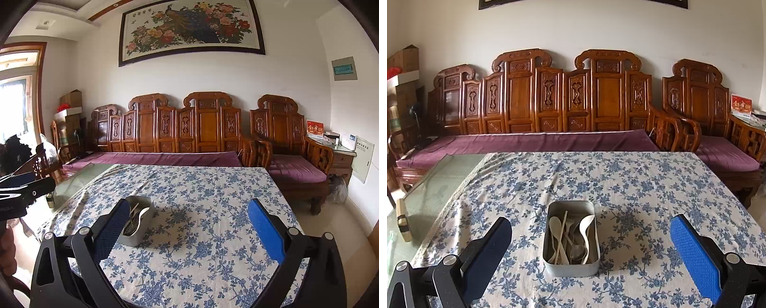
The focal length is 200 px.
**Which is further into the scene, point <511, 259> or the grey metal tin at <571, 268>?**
point <511, 259>

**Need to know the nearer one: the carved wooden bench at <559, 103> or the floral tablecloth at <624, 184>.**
floral tablecloth

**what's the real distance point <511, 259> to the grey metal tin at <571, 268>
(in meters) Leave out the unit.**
0.162

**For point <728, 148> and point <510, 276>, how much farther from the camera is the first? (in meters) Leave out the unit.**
0.812

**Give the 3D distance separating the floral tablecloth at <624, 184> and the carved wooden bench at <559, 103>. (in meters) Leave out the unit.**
1.019

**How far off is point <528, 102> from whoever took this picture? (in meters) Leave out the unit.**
1.532

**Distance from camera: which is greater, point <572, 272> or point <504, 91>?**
point <504, 91>

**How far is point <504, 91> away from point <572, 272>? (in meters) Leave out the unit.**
1.513

